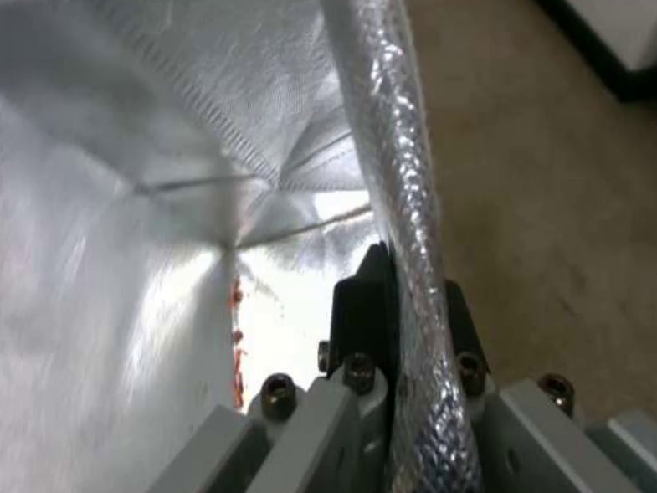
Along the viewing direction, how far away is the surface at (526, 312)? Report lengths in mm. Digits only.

605

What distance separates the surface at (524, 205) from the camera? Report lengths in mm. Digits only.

705

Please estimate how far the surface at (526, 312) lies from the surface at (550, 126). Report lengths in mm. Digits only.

352

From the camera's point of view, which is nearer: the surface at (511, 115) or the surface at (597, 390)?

surface at (597, 390)

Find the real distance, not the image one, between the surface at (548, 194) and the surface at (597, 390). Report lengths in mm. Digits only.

281

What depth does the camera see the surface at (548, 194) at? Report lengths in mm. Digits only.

716

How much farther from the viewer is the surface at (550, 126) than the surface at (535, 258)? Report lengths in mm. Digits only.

143

